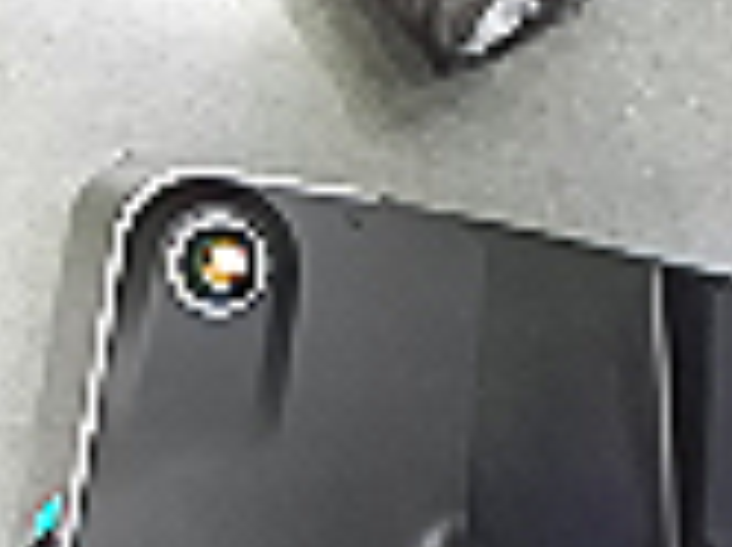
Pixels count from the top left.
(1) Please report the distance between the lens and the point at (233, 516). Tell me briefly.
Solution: 433 mm, roughly.
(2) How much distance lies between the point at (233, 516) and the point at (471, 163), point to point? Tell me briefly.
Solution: Roughly 506 mm.
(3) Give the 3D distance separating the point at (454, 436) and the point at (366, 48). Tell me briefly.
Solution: Somewhere around 445 mm.
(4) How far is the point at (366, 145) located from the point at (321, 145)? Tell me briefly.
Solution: Approximately 46 mm.
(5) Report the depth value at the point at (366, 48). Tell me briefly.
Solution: Somewhere near 789 mm.
